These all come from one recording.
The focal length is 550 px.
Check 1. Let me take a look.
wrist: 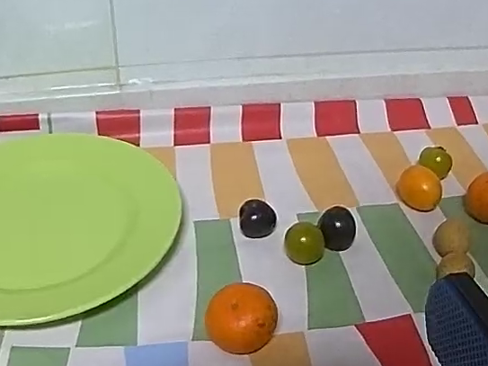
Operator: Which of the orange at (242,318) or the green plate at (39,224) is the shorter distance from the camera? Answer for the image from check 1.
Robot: orange
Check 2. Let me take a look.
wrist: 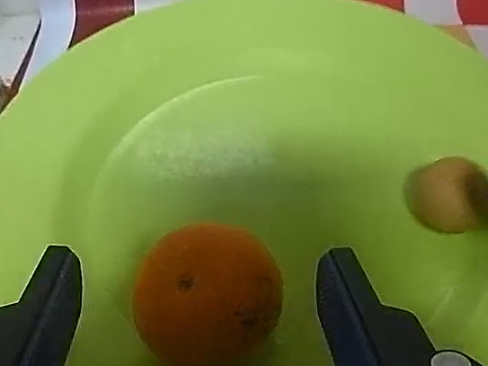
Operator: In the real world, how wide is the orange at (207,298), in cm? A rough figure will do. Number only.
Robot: 4
